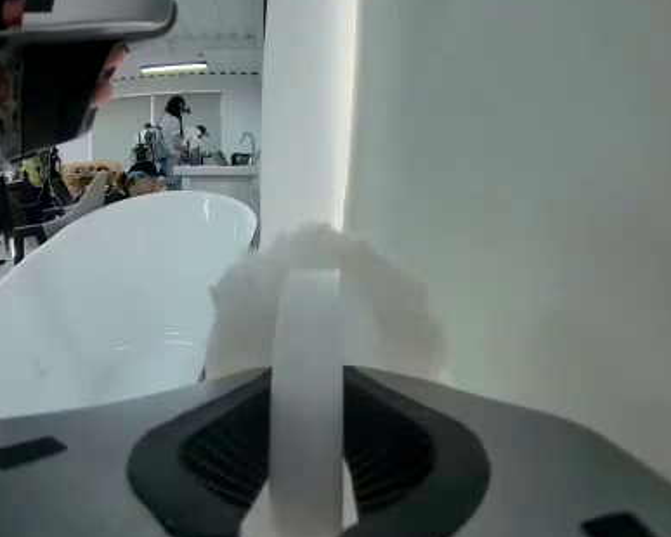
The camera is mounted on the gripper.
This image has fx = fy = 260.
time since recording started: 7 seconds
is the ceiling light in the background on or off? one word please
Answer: on
Camera distance of the spot at pixel 254,200? Use a full sentence.
Answer: The camera depth at the spot at pixel 254,200 is 132.9 centimetres.
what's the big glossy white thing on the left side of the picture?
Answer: it's a white bathtub.
Estimate the extra distance from the camera to the spot at pixel 245,2 compared with the bathtub seen at 94,284. Use a full sentence.
Answer: The front-to-back separation from the bathtub seen at 94,284 back to the spot at pixel 245,2 is 125.2 centimetres.
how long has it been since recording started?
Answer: it's been 7 seconds since recording started.
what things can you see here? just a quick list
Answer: bathtub, gripper, white handle with a fluffy head, faucet, counter, people, ceiling light
